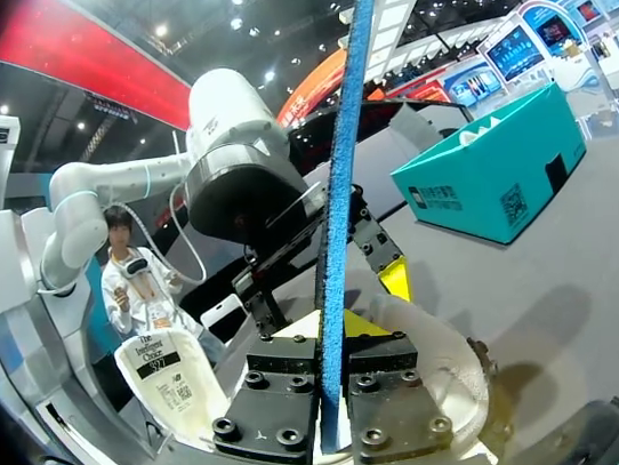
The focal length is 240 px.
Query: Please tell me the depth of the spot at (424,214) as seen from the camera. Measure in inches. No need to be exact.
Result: approximately 20 in
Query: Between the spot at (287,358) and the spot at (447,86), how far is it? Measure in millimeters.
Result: approximately 7356 mm
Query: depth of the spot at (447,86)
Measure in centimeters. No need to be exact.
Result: approximately 496 cm
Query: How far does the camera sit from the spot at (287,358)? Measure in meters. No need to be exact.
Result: approximately 0.07 m
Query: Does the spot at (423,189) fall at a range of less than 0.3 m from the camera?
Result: nope
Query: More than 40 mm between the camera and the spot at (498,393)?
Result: yep
